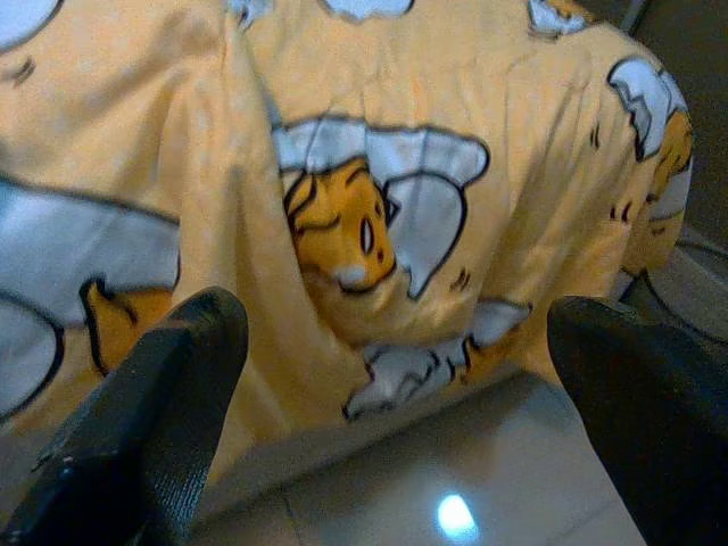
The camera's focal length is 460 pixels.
Say how far the spot at pixel column 347, row 34 is from the spot at pixel column 544, row 25. In inches, please. Answer in JSON. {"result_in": 9.3}
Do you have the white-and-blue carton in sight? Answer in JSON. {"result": false}
Is there a draped blanket in view? Answer in JSON. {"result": true}
